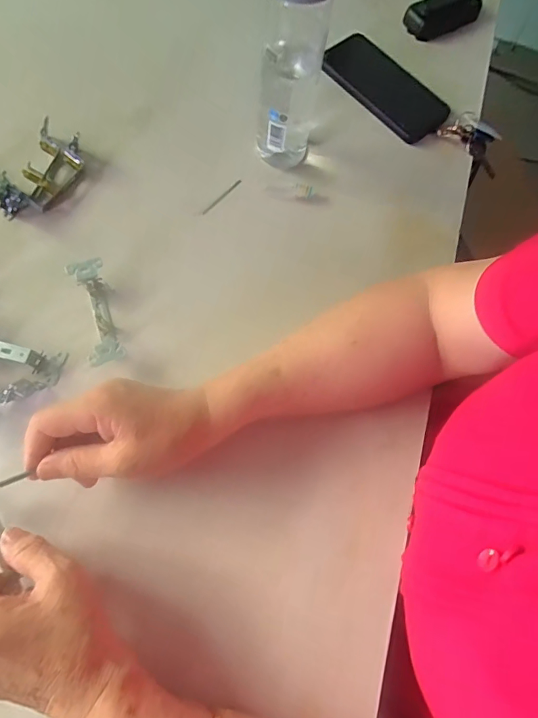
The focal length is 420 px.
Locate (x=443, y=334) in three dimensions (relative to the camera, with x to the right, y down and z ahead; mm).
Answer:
(145, -21, 348)

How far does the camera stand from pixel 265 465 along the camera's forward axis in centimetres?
36.5

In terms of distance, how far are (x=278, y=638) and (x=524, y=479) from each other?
0.748 ft

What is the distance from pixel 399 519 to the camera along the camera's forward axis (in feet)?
1.184

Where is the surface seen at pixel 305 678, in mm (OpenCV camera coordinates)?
(28, 246, 315)

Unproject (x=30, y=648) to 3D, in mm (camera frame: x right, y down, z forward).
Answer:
(-145, 176, 253)

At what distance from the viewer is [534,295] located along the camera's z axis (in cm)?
26.1

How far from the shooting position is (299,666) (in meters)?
0.318

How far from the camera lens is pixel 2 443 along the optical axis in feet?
1.196

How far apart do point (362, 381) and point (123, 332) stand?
0.751 feet

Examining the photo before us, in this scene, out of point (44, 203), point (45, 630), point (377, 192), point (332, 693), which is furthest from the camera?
point (377, 192)

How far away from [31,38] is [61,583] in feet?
1.889

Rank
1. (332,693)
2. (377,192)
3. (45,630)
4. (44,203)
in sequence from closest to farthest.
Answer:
(45,630)
(332,693)
(44,203)
(377,192)

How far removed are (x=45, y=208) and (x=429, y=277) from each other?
388 millimetres

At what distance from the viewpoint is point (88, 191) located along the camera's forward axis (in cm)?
45.7

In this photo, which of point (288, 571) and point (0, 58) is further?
point (0, 58)

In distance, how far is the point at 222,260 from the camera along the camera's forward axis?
45.9 centimetres

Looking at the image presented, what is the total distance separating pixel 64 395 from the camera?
1.258ft

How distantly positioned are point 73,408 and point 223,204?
0.275 meters

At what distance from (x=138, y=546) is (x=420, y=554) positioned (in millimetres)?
222

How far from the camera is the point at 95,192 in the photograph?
45.7 centimetres

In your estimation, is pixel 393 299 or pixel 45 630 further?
pixel 393 299

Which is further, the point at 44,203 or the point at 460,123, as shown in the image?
the point at 460,123
